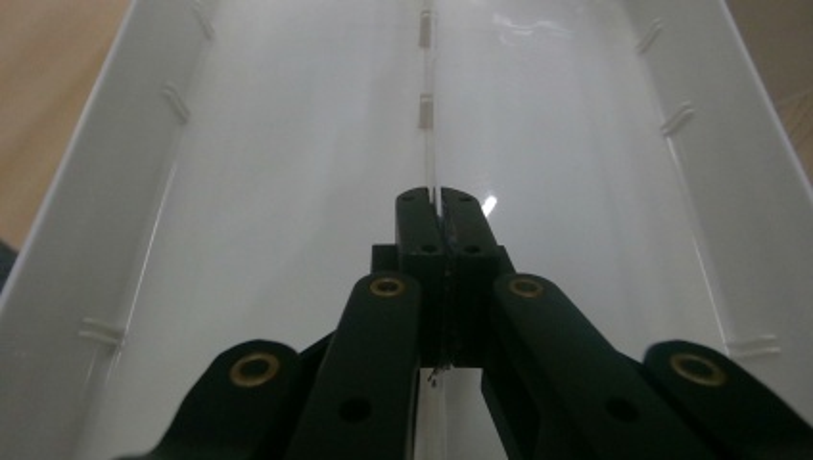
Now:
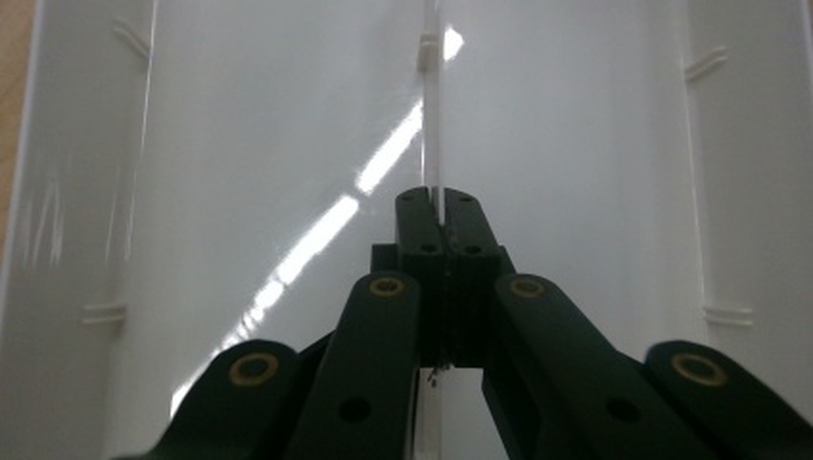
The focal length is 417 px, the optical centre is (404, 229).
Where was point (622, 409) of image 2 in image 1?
on the gripper
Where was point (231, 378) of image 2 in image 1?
on the gripper
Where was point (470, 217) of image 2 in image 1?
on the gripper
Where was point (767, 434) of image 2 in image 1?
on the gripper
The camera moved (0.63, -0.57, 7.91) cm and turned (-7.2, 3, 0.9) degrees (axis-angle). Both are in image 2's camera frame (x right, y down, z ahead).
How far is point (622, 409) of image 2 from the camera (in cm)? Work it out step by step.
Match in image 1: it moves with the camera, so can't triangulate
Depth ≈ 5.4 cm
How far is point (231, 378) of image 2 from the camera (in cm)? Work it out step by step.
Match in image 1: it moves with the camera, so can't triangulate
Depth ≈ 5.9 cm
